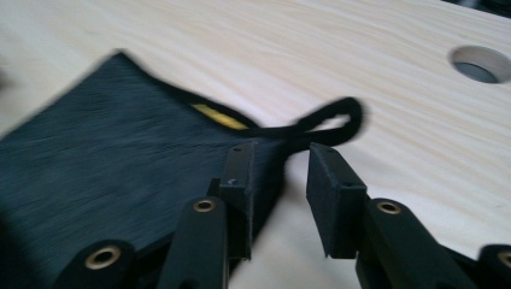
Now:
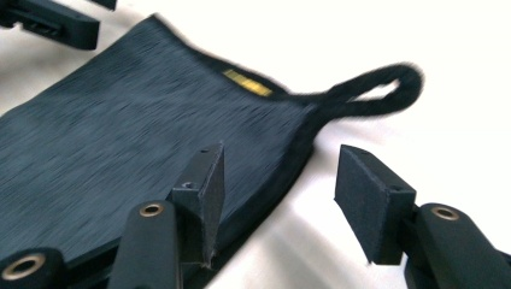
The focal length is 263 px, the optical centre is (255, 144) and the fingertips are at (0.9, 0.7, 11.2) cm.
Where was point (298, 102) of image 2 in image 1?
[269, 135]
